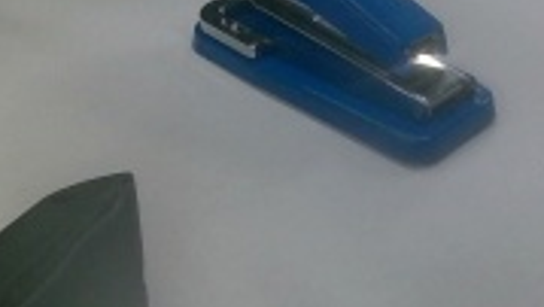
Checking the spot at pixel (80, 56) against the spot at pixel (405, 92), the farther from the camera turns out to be the spot at pixel (80, 56).
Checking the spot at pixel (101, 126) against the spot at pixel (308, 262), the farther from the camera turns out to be the spot at pixel (101, 126).
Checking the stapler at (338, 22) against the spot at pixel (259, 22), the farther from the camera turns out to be the spot at pixel (259, 22).
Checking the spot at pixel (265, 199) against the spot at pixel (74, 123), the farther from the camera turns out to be the spot at pixel (74, 123).
